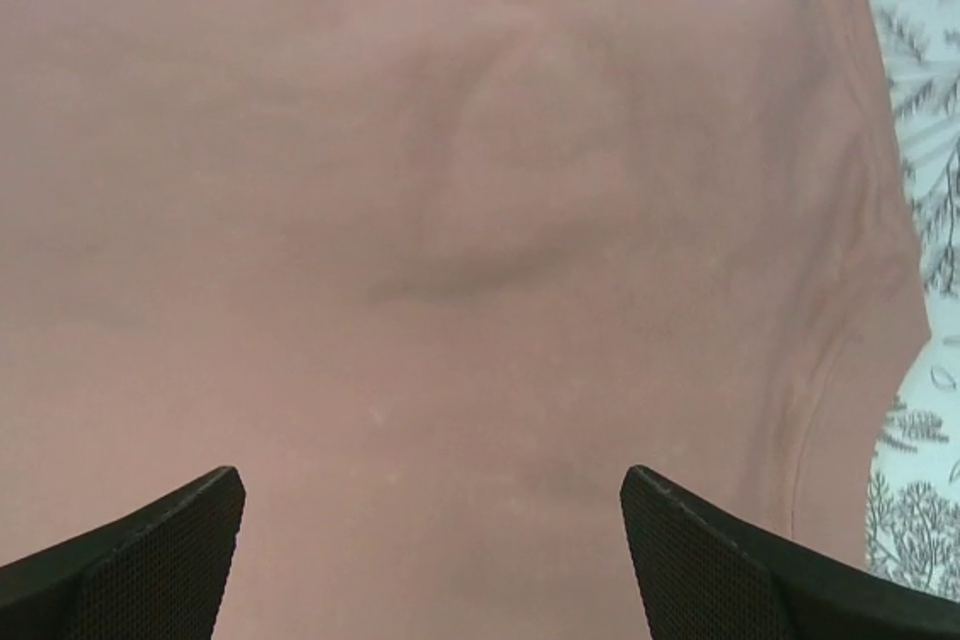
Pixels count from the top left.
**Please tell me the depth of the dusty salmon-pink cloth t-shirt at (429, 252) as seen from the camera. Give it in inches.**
10.7

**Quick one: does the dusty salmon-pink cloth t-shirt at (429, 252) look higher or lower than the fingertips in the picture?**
higher

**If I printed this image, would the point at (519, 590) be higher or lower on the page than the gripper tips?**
lower

